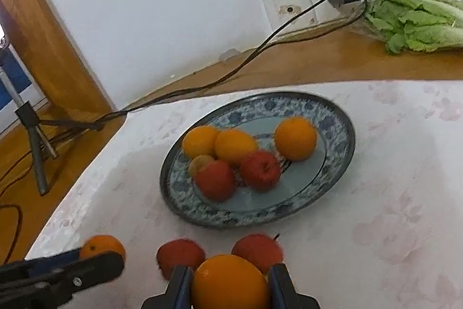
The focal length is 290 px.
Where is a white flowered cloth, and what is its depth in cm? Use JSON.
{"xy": [462, 233], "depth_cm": 14.7}
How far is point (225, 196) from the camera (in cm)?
22.7
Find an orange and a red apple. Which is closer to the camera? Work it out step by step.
Orange: at (230, 290), depth ≈ 10.3 cm
Red apple: at (259, 168), depth ≈ 21.2 cm
Comparison: 10.3 < 21.2
Closer to the camera: orange
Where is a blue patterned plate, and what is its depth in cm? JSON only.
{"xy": [309, 179], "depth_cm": 21.9}
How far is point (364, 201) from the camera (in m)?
0.194
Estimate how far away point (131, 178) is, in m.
0.315
